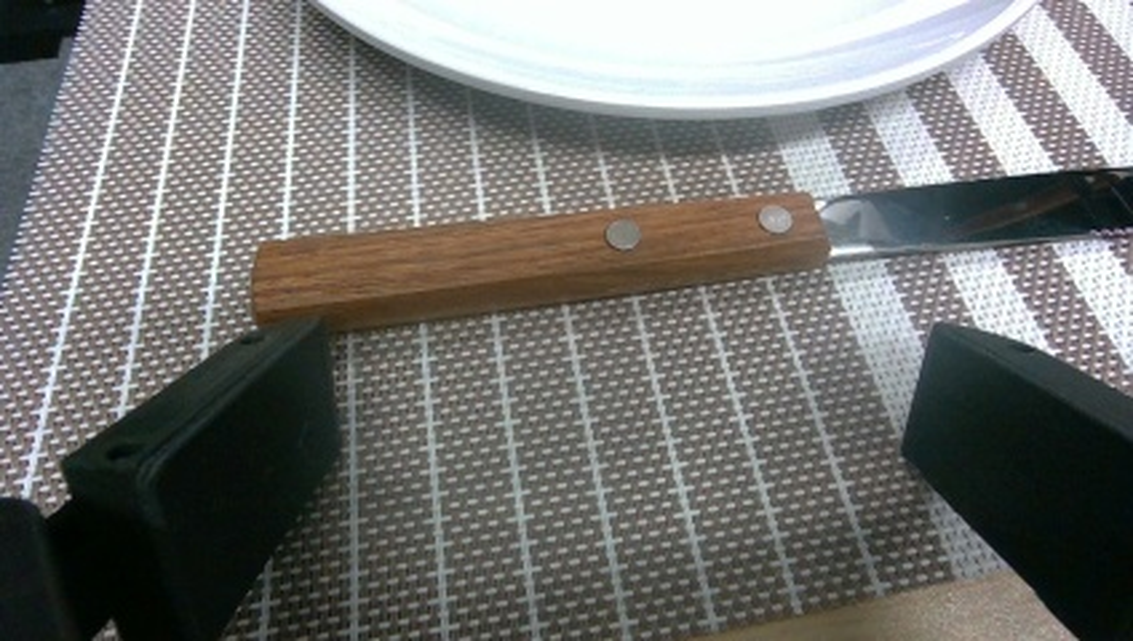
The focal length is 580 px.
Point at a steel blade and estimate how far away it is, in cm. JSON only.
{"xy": [976, 209], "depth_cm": 11.3}
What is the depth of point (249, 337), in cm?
7.7
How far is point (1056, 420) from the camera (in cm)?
6.3
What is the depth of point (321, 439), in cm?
8.1
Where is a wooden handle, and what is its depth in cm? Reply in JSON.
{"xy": [535, 257], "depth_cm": 9.9}
